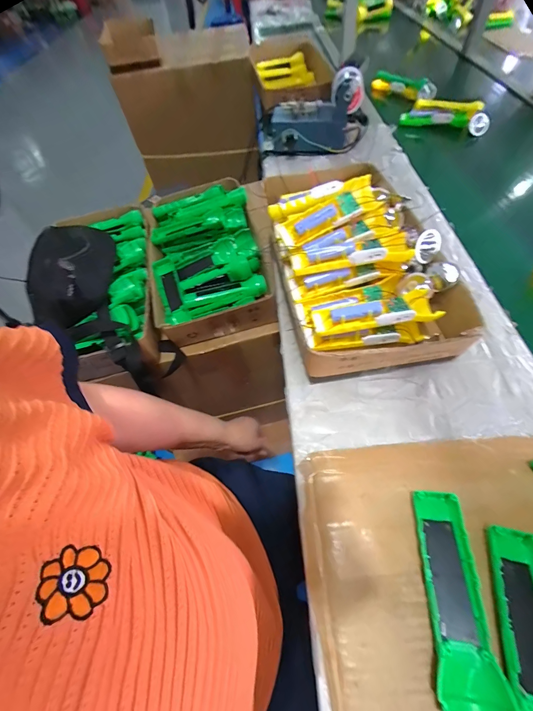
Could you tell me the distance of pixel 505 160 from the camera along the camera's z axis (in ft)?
3.440

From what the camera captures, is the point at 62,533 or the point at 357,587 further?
the point at 357,587

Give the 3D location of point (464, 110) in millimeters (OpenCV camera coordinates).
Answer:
(501, -622, 763)

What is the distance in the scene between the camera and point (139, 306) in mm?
584

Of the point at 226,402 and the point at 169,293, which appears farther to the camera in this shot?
the point at 226,402

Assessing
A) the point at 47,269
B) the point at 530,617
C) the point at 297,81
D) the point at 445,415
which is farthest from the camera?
the point at 297,81

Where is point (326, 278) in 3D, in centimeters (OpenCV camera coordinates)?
(8.7, -11.2, 43.8)

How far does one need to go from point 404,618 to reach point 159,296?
1.893 ft

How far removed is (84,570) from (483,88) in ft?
5.404

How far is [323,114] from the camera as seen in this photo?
70.1cm

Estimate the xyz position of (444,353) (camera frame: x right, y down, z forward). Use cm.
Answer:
(22.8, -0.3, 38.6)

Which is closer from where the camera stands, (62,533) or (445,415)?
(62,533)

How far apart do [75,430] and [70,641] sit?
9.7 cm

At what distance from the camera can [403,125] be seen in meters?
0.800

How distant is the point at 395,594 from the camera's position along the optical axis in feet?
0.927

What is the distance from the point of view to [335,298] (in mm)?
441

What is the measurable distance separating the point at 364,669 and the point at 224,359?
478 millimetres

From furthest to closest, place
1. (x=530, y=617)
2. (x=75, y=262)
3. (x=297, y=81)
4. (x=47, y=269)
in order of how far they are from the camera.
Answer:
(x=297, y=81) > (x=75, y=262) > (x=47, y=269) > (x=530, y=617)

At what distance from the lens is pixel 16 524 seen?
0.461 feet

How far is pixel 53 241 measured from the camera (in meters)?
0.547

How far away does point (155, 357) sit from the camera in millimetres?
568

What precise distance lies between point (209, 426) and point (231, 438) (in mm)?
50

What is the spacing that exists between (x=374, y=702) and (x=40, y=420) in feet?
1.118
